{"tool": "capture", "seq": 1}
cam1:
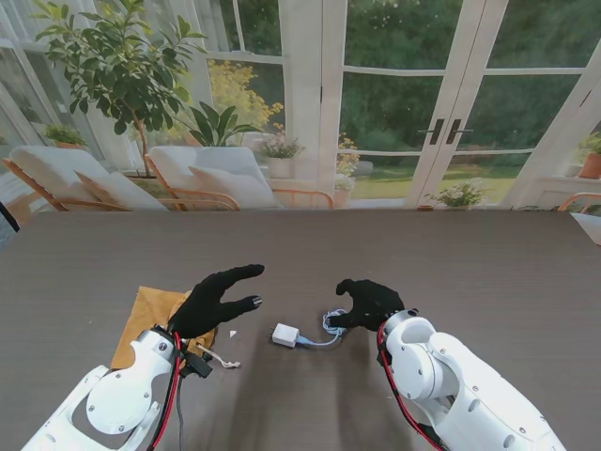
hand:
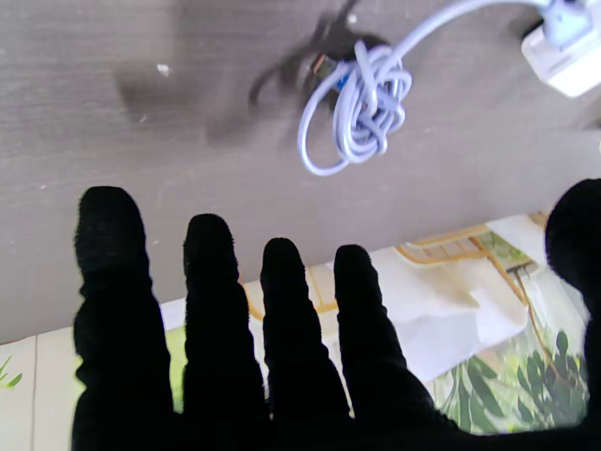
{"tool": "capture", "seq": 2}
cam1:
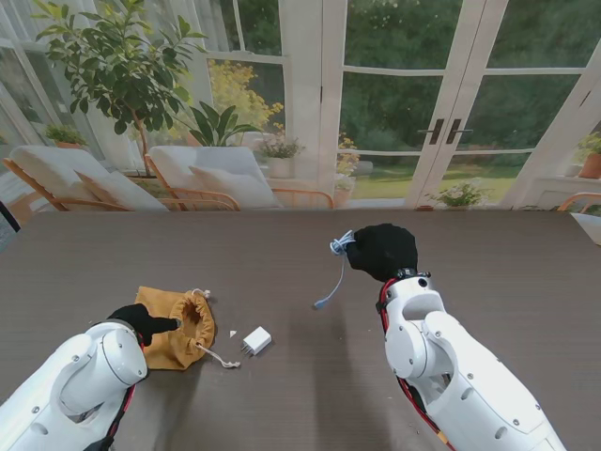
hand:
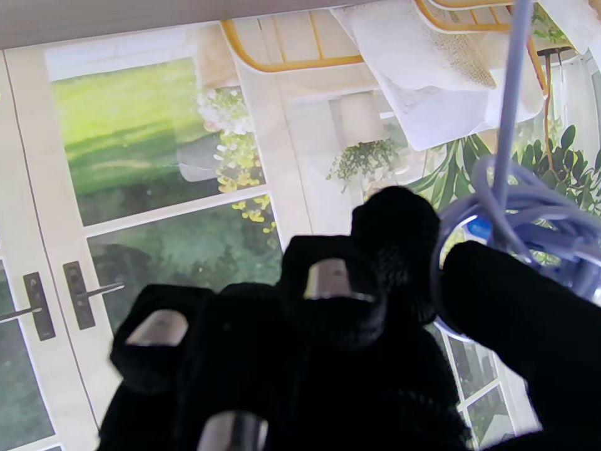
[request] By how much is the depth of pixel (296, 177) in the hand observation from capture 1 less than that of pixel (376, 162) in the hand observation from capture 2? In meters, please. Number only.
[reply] 0.269
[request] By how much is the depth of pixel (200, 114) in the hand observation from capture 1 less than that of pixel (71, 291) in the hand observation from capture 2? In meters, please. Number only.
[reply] 0.219
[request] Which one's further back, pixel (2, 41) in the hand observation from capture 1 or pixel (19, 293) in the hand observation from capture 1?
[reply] pixel (19, 293) in the hand observation from capture 1
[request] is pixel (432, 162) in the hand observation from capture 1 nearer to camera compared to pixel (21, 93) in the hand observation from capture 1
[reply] no
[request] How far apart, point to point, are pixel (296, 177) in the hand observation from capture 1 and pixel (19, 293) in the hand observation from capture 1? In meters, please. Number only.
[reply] 0.226
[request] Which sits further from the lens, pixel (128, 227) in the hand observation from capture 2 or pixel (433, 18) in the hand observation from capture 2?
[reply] pixel (433, 18) in the hand observation from capture 2
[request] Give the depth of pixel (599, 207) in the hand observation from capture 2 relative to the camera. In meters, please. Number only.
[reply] 0.695
